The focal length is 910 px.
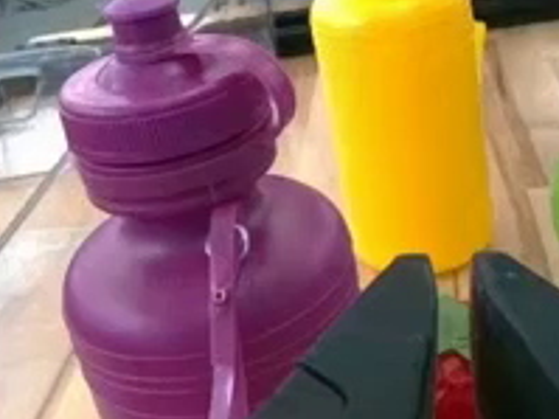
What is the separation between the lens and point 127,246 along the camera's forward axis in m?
0.208

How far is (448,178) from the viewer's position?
41.4cm

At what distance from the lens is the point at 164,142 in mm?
191

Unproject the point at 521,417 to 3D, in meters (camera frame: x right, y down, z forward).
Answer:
(0.022, 0.019, 0.083)

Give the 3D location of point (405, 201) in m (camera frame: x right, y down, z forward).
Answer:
(0.059, -0.004, 0.420)

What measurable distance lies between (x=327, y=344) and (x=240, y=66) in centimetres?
12.0

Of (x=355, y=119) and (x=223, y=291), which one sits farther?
(x=355, y=119)

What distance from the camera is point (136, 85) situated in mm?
192

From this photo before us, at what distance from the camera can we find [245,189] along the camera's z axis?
20.6 centimetres

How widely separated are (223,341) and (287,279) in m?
0.022

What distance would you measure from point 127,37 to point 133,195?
0.033 m

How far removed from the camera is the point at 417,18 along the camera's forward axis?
375 mm

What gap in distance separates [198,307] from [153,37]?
0.191ft

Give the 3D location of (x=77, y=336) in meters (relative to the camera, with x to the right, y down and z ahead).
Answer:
(-0.045, 0.028, 0.212)

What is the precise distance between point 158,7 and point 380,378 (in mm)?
138

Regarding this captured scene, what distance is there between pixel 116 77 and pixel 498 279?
120 mm

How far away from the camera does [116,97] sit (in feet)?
0.630

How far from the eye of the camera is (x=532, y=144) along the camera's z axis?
0.539 metres

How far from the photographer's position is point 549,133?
0.546 m
